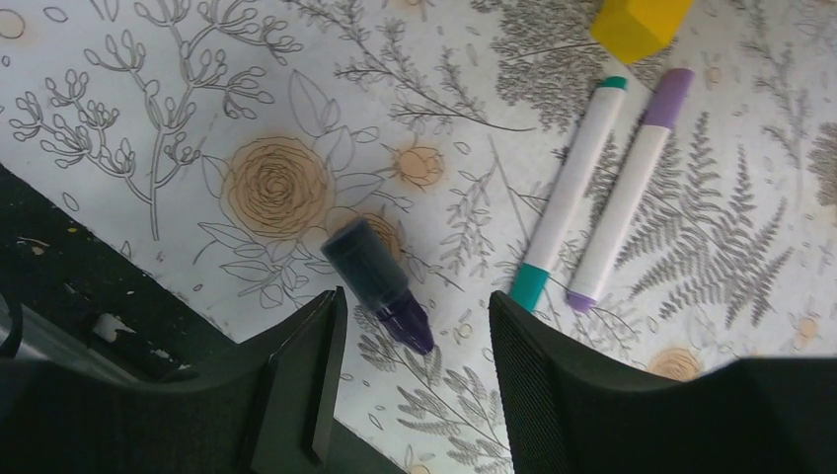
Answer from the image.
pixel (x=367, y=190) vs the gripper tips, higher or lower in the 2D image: higher
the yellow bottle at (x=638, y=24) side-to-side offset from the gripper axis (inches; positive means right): 3.6
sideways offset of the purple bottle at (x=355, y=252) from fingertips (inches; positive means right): -0.8
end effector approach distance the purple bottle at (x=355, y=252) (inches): 0.5
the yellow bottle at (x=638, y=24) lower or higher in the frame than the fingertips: higher
